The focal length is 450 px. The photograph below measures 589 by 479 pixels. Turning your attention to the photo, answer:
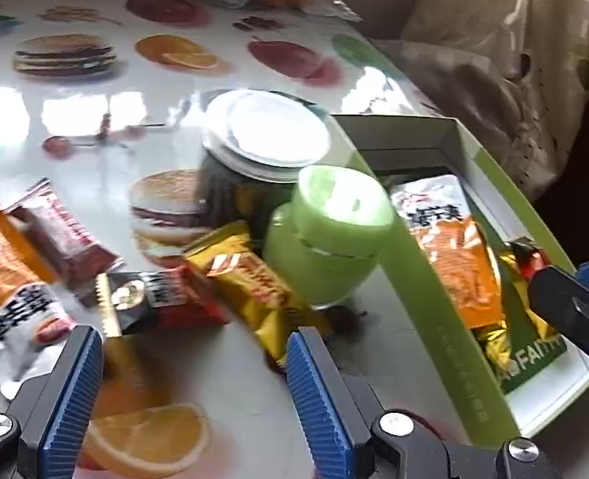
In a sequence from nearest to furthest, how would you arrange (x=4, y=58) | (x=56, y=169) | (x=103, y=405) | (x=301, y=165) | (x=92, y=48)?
1. (x=103, y=405)
2. (x=301, y=165)
3. (x=56, y=169)
4. (x=4, y=58)
5. (x=92, y=48)

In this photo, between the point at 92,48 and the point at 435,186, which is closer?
the point at 435,186

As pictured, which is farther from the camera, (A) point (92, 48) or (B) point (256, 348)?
(A) point (92, 48)

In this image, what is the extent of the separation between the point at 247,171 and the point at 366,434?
16.4cm

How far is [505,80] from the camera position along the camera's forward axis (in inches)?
26.88

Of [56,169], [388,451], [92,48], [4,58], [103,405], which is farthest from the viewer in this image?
[92,48]

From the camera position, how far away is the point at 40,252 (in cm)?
20.2

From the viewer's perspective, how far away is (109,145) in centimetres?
27.6

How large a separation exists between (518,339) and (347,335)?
134 millimetres

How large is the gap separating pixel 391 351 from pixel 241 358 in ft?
0.282

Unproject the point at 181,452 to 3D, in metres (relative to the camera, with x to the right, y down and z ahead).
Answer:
(-0.044, 0.092, 0.174)

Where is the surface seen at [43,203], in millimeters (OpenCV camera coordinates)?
(-129, -19, 208)

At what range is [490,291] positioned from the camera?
0.264 m

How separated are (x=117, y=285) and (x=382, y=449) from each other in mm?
151

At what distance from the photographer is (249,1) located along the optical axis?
1.638 feet

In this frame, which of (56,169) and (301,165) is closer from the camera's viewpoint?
(301,165)

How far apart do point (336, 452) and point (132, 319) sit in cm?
12.6

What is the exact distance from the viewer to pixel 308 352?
0.359 ft

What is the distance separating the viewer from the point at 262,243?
9.94 inches

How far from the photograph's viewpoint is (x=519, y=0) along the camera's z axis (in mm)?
614

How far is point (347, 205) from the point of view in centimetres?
21.1

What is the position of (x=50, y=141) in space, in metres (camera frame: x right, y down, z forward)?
(-0.158, -0.065, 0.261)
